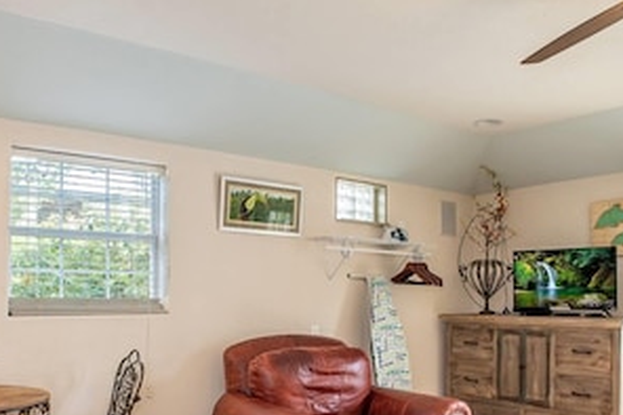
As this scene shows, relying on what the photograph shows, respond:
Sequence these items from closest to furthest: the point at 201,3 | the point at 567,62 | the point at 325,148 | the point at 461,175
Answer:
the point at 201,3 < the point at 567,62 < the point at 325,148 < the point at 461,175

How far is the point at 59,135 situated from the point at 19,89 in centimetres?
37

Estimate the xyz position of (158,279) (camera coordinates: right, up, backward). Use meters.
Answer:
(-0.97, -0.46, -3.79)

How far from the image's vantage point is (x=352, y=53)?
3.35 m

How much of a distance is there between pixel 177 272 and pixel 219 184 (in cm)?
66

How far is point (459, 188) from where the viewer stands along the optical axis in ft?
18.2

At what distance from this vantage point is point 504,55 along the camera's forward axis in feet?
11.0

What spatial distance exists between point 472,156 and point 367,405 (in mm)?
2412

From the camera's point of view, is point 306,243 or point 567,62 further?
point 306,243

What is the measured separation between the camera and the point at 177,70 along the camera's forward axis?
341 cm

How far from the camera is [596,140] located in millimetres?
4581

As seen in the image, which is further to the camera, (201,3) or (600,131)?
(600,131)

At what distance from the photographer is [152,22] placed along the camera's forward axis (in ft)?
9.65

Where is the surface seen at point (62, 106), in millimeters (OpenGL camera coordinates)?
(-1367, 532, -3392)

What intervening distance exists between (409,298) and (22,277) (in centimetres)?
300

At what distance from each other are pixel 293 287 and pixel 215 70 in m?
1.61

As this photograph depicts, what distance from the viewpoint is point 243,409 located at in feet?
10.7

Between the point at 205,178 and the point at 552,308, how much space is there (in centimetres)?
283

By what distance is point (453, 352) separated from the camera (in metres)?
5.09

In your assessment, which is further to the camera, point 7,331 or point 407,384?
point 407,384

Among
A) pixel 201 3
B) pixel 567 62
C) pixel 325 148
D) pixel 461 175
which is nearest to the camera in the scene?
pixel 201 3

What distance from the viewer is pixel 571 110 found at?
4.31 metres

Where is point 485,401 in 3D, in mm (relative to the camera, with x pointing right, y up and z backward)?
(1399, -1574, -4775)
